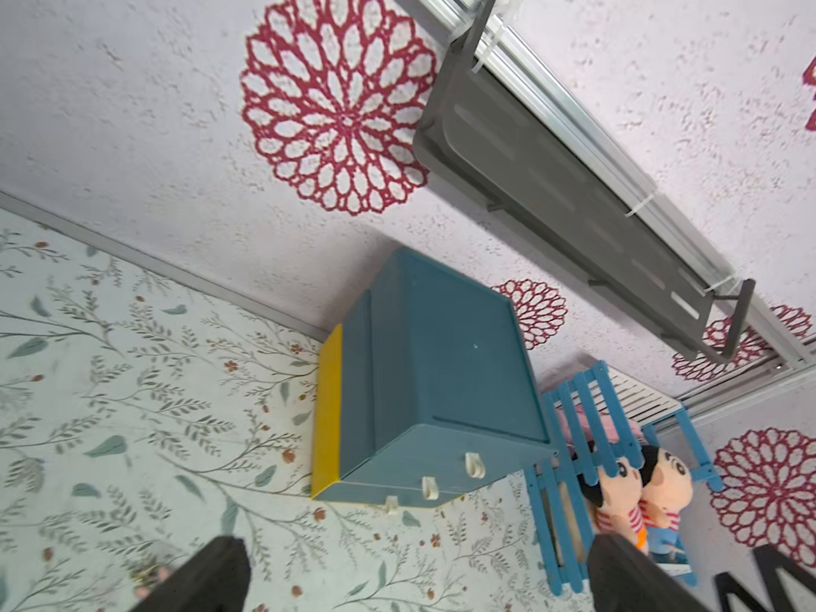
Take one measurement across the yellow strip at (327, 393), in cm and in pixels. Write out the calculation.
Actual span ≈ 18.7 cm
Edges: (325, 489), (329, 336)
Span in pixels = √((329 − 325)² + (489 − 336)²) = 153 px
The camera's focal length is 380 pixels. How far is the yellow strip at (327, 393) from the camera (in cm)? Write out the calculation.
Distance = focal length × actual span ÷ span in pixels = 380 × 18.7 ÷ 153 = 46.4 cm
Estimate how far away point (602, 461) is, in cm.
61.2
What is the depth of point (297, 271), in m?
0.534
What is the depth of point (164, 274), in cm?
48.1
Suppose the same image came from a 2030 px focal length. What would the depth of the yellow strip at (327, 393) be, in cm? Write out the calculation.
Distance = focal length × actual span ÷ span in pixels = 2030 × 18.7 ÷ 153 = 248.1 cm
